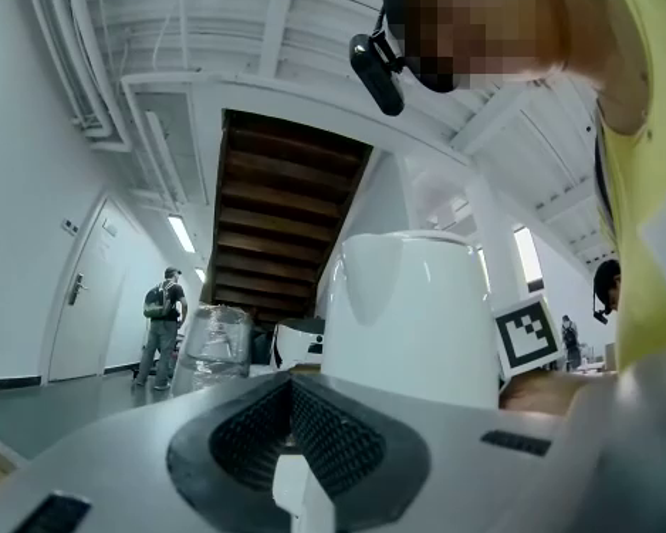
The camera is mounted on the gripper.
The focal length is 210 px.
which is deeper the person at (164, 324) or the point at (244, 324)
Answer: the person at (164, 324)
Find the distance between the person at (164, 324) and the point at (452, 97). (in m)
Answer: 3.82 metres
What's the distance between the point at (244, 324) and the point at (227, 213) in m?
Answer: 1.12 metres
